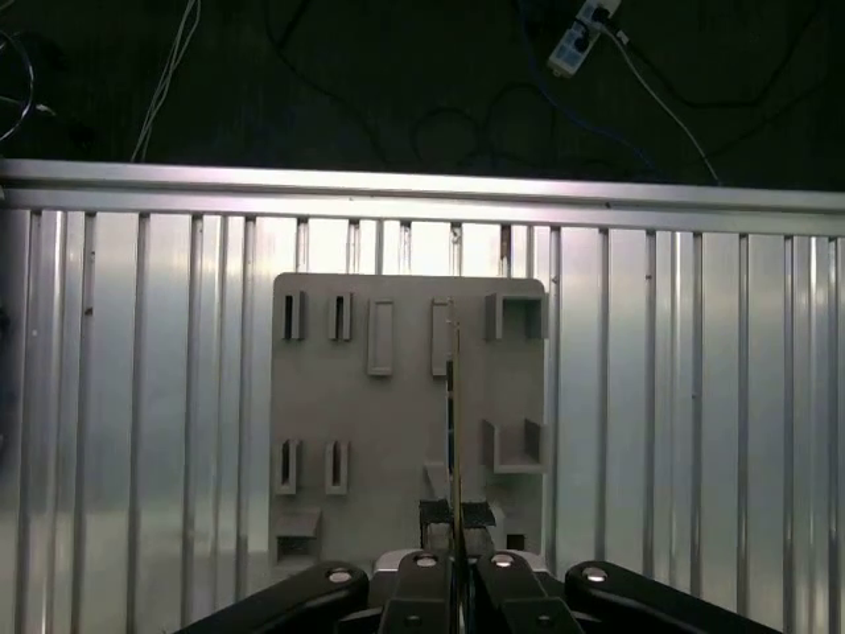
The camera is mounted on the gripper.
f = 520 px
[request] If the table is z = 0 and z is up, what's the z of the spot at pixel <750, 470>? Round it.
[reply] Its height is 0.00 meters.
